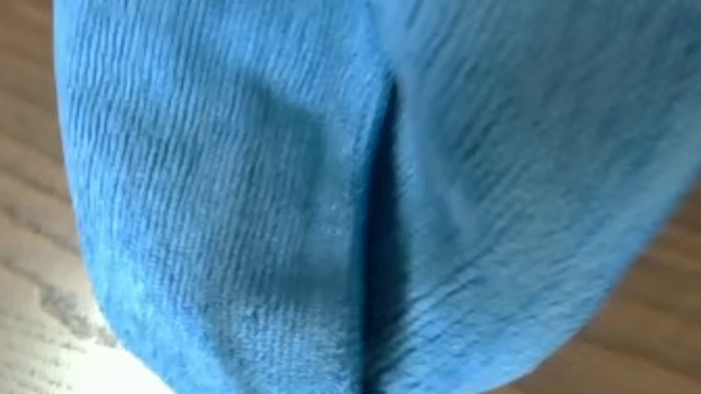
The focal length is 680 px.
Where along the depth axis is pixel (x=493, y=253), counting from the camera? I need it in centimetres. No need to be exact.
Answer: I'd say 15 centimetres.
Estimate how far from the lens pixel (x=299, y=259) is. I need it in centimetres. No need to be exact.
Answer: That's 16 centimetres.
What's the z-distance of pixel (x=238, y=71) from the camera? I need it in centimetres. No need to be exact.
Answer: 16 centimetres.
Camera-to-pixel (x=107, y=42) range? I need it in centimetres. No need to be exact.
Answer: Depth: 16 centimetres.
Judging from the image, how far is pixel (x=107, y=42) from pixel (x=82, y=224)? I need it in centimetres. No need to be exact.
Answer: Around 4 centimetres.
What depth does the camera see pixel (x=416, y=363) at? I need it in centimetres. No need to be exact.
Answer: Somewhere near 16 centimetres.
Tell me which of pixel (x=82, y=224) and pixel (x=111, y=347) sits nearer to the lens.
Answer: Pixel (x=82, y=224) is closer.
